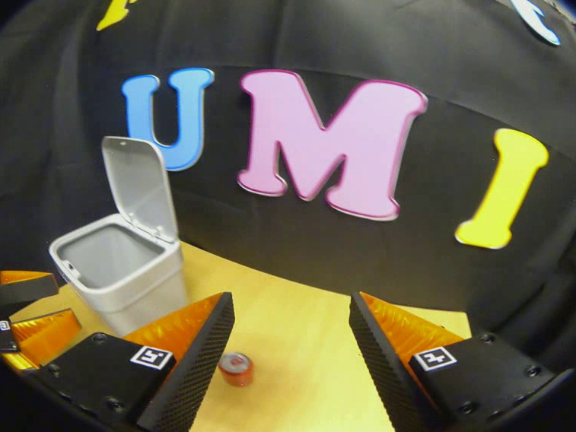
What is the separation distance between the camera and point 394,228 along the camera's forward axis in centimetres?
41.9

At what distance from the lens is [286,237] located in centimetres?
54.0

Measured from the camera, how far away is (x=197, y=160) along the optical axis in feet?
1.813

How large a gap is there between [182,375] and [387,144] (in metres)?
0.399

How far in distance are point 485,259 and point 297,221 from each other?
40.9cm

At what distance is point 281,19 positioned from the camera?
0.981ft

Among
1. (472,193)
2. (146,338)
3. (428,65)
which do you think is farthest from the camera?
(472,193)

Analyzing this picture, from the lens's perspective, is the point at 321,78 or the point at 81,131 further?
the point at 81,131

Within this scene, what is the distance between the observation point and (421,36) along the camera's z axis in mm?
240

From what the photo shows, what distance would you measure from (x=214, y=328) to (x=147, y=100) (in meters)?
0.641

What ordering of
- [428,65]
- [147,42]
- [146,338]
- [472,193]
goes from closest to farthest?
[146,338] < [428,65] < [472,193] < [147,42]

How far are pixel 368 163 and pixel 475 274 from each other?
352mm

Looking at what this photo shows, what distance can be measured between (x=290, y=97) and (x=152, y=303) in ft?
1.402

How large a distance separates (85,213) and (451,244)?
0.978 meters

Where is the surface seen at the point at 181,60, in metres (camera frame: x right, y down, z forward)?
(-0.253, -0.414, 0.425)

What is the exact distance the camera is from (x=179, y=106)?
1.578 ft

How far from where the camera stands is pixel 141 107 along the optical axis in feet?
1.618

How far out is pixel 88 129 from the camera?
47.5 centimetres

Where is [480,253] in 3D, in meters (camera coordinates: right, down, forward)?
(0.377, 0.092, 0.365)

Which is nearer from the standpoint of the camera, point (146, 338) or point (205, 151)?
point (146, 338)

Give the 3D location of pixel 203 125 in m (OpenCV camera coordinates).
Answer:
(-0.192, -0.232, 0.494)

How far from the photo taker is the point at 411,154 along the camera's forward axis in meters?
0.345

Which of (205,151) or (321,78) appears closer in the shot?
(321,78)
